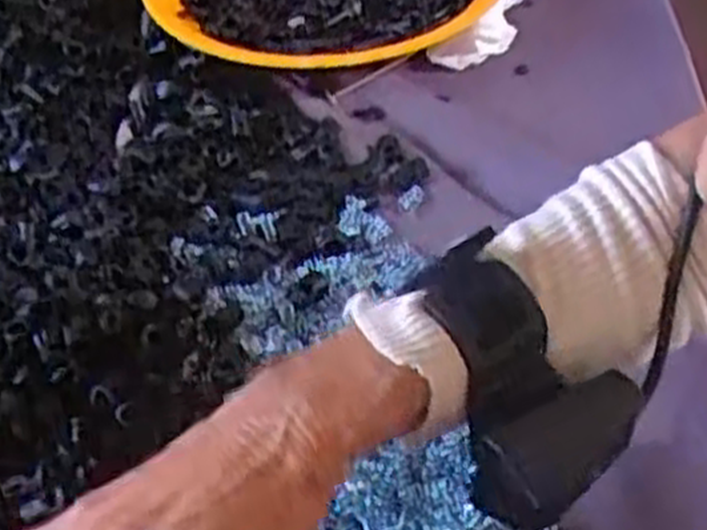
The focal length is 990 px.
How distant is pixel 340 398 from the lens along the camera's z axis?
1.048 ft

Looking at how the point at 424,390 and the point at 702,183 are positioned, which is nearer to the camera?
the point at 424,390

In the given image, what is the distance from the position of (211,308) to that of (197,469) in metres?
0.182

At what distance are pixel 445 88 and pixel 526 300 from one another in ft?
0.942

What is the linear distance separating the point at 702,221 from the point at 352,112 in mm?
274

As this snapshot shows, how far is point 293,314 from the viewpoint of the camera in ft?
1.601

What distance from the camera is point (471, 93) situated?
2.029 feet

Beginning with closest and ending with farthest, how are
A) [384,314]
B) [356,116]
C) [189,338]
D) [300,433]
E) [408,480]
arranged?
1. [300,433]
2. [384,314]
3. [408,480]
4. [189,338]
5. [356,116]

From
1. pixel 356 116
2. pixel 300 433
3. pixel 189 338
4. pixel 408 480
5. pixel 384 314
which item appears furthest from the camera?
pixel 356 116

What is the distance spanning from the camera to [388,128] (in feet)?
1.934

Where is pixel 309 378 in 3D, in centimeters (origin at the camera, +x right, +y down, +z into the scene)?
(-1.5, 3.7, 32.4)

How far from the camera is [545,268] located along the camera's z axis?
1.204ft

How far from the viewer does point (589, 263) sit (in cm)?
37.0

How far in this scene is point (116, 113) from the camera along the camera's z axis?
0.620 metres

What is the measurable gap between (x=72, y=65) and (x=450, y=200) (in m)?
0.269

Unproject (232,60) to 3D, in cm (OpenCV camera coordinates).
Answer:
(-7.4, -12.5, 60.5)

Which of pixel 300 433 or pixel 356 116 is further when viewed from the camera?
pixel 356 116

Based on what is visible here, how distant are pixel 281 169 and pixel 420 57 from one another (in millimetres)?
122

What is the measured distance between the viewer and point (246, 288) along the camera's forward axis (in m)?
0.500

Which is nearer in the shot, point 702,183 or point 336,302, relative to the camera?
point 702,183

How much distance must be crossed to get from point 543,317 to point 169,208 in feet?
0.825

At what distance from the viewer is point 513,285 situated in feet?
1.181

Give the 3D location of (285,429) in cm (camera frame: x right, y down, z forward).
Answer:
(-2.2, 5.2, 31.2)
